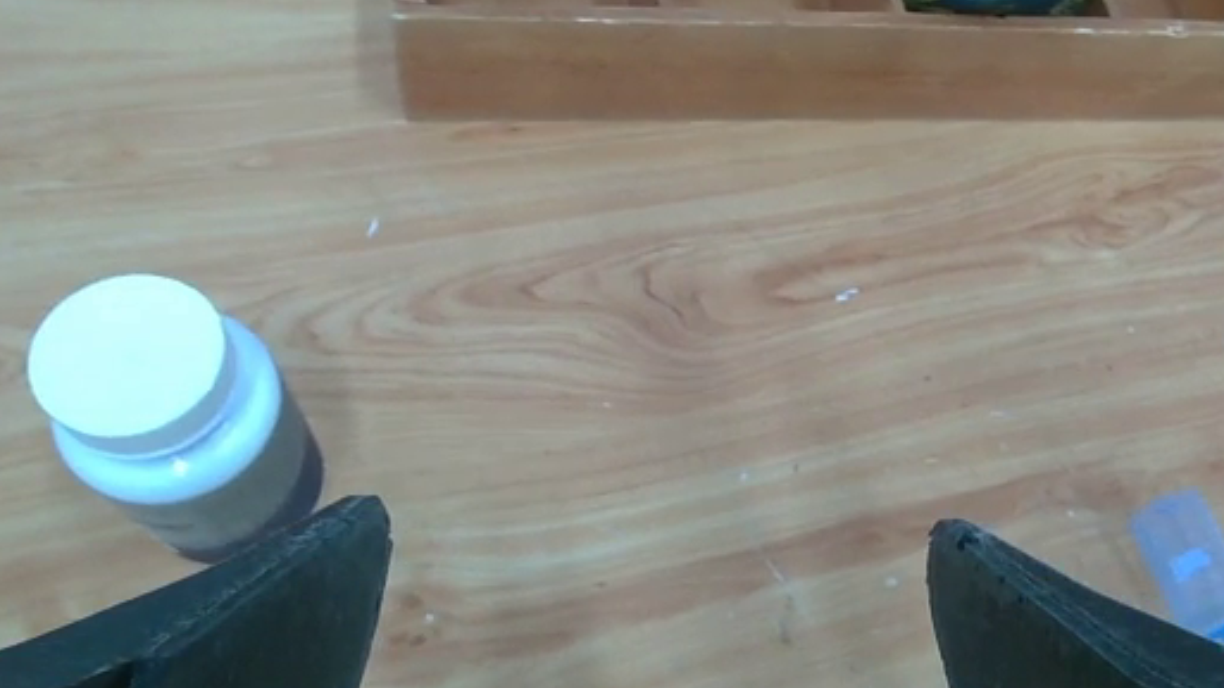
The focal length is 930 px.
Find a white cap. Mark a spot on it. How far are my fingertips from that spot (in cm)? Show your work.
Where the fingertips would meet: pixel (655, 534), depth ≈ 14.9 cm
White cap: pixel (129, 363), depth ≈ 19.3 cm
Forward = object depth − fingertip depth = 19.3 − 14.9 = 4.4 cm
Right of the fingertips ≈ -11.0 cm
Down from the fingertips ≈ -3.0 cm
Straight-line distance = √(forward² + right² + down²) = √(4.4² + (-11.0)² + (-3.0)²) = 12.2 cm
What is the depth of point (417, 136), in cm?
33.1
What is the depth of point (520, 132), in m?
0.339
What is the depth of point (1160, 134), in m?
0.383
